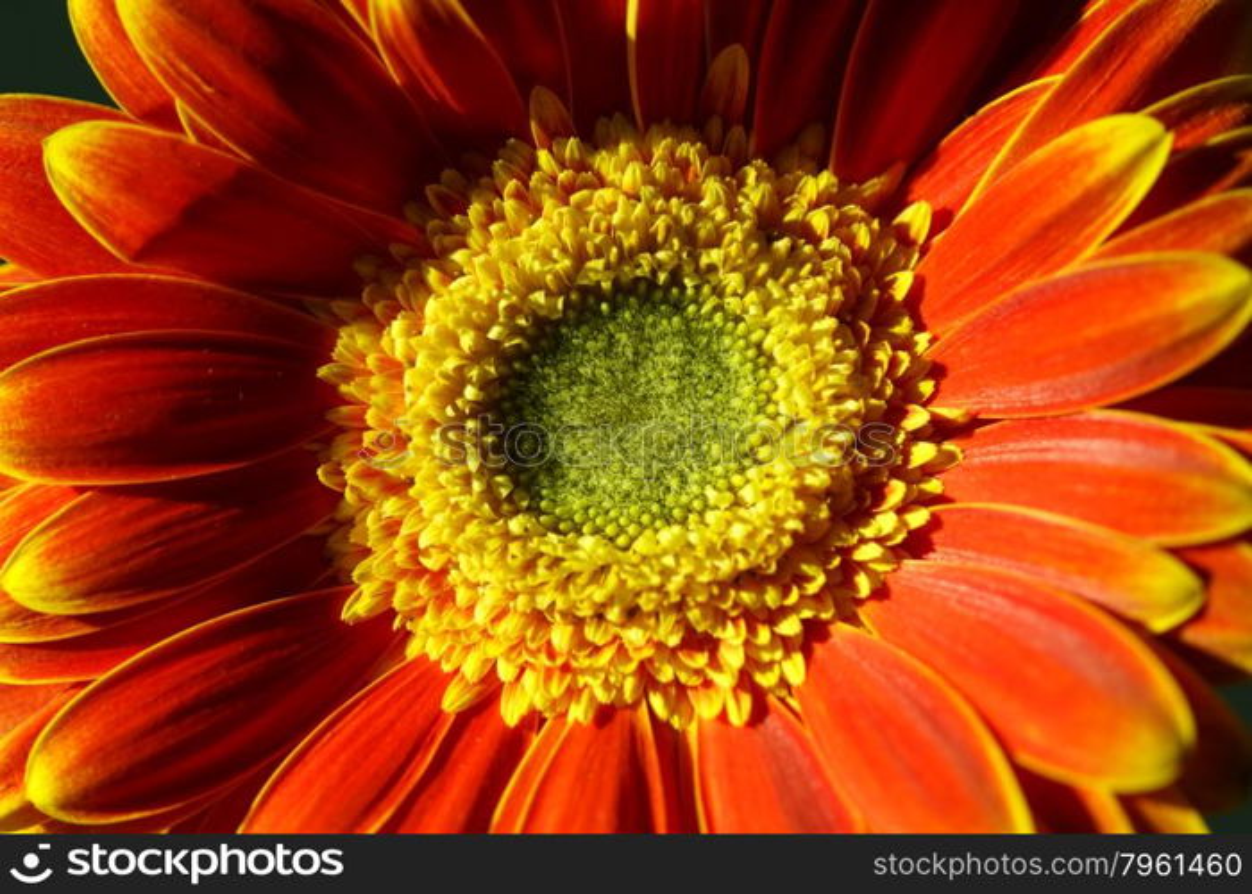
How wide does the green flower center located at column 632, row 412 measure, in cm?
1.6 centimeters
